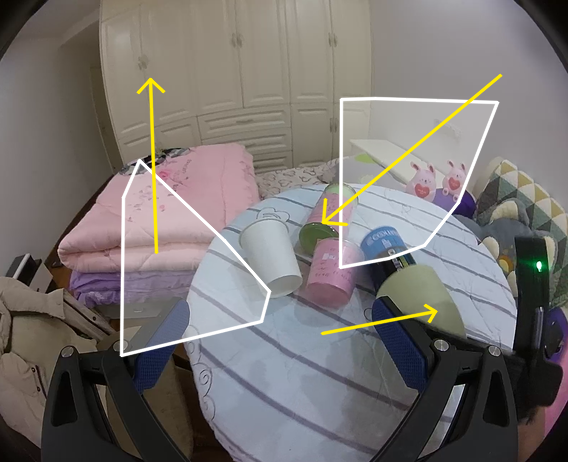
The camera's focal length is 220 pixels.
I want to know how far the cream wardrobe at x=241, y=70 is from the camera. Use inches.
Roughly 54.6 in.
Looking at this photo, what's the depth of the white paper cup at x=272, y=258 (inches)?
Roughly 10.1 in.
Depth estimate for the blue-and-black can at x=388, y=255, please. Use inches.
Roughly 9.8 in.
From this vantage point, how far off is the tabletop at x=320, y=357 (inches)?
Roughly 8.2 in.
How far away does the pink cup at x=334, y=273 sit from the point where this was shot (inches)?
Roughly 9.4 in.
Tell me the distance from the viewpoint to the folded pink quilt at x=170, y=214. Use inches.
Roughly 28.4 in.
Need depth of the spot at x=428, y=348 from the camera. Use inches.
Roughly 2.4 in.
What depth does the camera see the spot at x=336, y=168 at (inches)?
Roughly 52.2 in.
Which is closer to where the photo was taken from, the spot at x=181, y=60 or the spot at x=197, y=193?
The spot at x=197, y=193.
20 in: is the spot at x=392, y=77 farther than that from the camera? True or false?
True.
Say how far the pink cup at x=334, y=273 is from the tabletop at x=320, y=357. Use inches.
Roughly 3.8 in.
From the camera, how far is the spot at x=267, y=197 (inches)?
Roughly 50.9 in.
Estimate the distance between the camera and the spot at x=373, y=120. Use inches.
Roughly 69.2 in.
